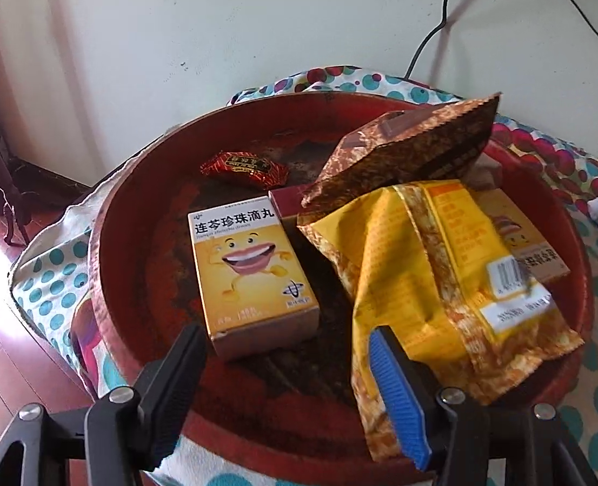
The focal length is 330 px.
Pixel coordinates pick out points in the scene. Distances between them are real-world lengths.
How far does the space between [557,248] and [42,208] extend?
65.11 inches

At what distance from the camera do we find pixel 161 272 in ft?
0.642

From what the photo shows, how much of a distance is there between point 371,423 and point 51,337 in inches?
15.31

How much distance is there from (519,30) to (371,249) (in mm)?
416

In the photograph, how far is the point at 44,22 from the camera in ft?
2.079

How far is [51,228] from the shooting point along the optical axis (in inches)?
17.05

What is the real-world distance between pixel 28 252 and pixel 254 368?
461 millimetres

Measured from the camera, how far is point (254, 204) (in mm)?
192

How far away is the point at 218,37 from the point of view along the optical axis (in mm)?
510

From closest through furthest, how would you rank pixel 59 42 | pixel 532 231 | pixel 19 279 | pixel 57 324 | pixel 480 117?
pixel 480 117 < pixel 532 231 < pixel 57 324 < pixel 19 279 < pixel 59 42

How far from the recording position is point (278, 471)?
8.8 centimetres

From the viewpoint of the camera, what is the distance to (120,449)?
0.172ft

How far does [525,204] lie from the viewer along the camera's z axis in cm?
22.1

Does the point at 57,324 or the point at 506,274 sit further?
the point at 57,324

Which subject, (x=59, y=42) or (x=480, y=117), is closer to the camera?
(x=480, y=117)

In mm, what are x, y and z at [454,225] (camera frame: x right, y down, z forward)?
(73, -8, 142)

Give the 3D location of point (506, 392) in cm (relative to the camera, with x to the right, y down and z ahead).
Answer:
(8.5, 6.0, 10.6)

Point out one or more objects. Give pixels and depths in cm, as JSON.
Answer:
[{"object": "yellow foil snack bag", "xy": [438, 278], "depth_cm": 14.1}, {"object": "brown-gold foil bag", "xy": [411, 149], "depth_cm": 15.7}, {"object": "small red wrapped candy", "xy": [244, 166], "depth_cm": 24.5}, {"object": "round red lacquered tray", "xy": [119, 257], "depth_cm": 17.8}]
